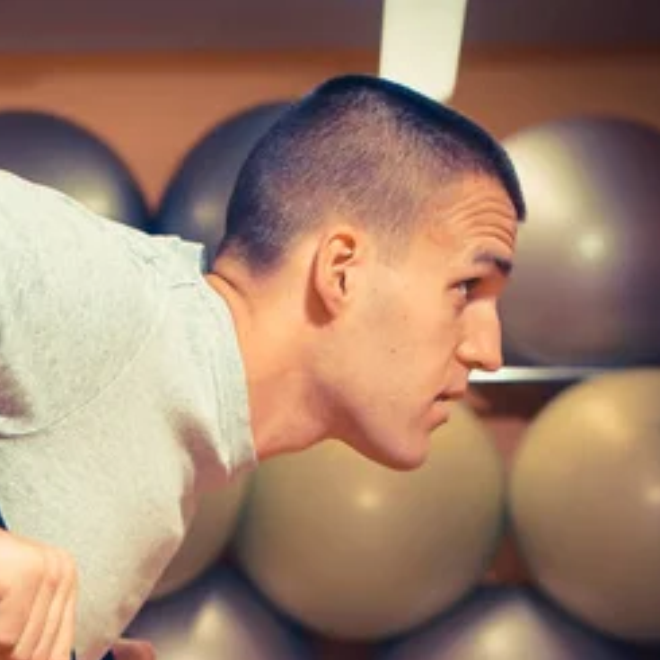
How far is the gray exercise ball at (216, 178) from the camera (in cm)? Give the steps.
Opposite edges: (292, 100), (209, 259)
Real span ≈ 34.6 cm
Apparent span = sqrt((292 - 209)^2 + (259 - 100)^2) = 179 px
Focal length ≈ 1430 px
Depth = focal length * real span / apparent span = 1430 * 34.6 / 179 = 276.4 cm
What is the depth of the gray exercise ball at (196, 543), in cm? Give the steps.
Opposite edges: (248, 473), (153, 599)
Real span ≈ 28.3 cm
Apparent span = sqrt((248 - 153)^2 + (599 - 473)^2) = 158 px
Depth = focal length * real span / apparent span = 1430 * 28.3 / 158 = 256.1 cm
